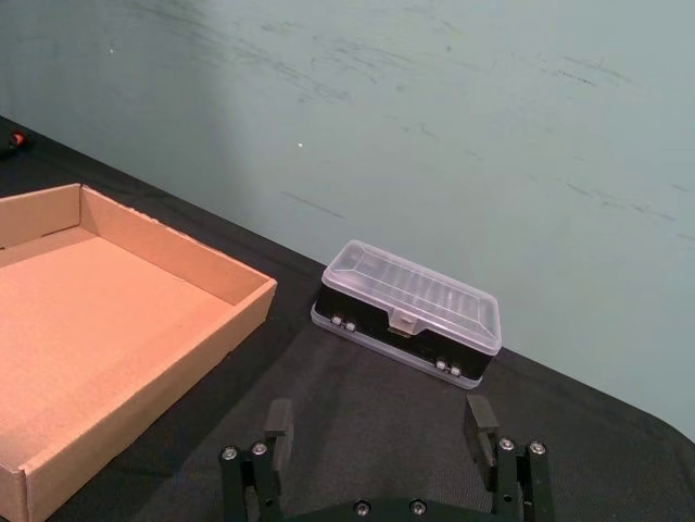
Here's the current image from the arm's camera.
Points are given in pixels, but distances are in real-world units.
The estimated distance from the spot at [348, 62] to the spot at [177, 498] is 61.3 centimeters.
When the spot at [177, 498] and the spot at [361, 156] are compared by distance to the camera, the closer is the spot at [177, 498].
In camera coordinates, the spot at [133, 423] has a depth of 21.7 centimeters.
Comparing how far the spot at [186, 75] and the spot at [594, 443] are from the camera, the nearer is the spot at [594, 443].
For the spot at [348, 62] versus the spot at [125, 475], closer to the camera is the spot at [125, 475].
